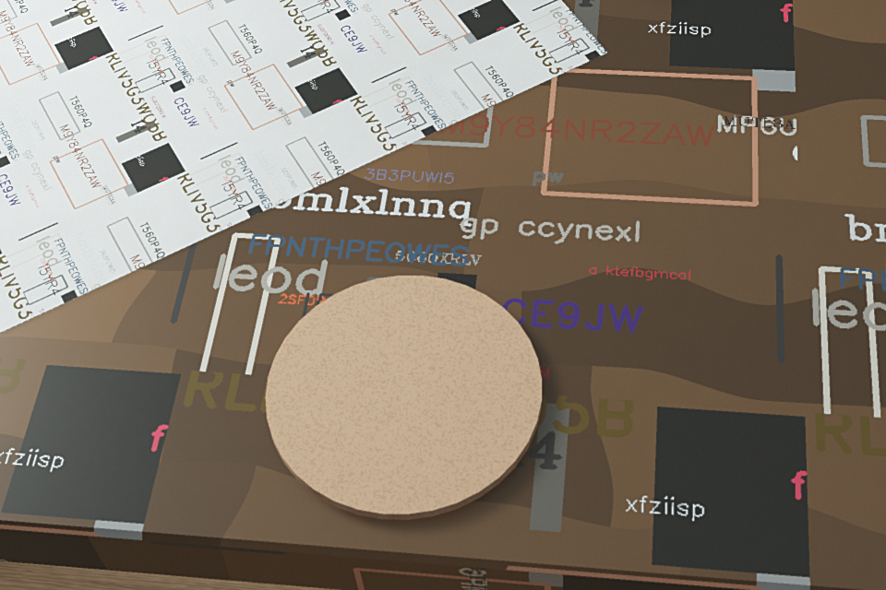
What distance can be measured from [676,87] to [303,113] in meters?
0.14

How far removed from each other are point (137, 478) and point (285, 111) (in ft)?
0.51

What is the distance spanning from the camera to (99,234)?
51.2 cm

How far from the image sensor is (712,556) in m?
0.43

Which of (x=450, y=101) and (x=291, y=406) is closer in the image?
(x=291, y=406)

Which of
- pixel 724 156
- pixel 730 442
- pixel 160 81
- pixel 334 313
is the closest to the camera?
pixel 730 442

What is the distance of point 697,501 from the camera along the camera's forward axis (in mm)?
441

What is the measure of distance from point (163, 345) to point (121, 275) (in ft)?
0.11

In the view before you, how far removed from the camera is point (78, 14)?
1.887 feet

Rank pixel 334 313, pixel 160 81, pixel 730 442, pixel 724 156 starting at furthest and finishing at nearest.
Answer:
pixel 160 81
pixel 724 156
pixel 334 313
pixel 730 442

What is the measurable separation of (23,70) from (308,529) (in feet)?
0.75

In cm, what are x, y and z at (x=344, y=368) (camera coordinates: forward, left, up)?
(47.1, 3.2, -2.4)

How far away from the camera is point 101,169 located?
529 millimetres

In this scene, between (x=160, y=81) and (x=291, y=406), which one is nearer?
(x=291, y=406)

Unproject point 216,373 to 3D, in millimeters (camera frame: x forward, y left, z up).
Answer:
(477, 74, -26)

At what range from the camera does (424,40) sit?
556 mm

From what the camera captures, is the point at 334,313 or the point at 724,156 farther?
the point at 724,156

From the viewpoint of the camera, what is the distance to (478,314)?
479 mm

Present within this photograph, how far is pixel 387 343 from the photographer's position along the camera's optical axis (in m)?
0.47

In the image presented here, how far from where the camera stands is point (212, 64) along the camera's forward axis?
0.56 metres

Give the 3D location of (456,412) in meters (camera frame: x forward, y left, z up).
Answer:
(0.459, -0.004, -0.037)

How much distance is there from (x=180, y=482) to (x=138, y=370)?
46mm

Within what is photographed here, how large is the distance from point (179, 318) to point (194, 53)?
12.3 cm
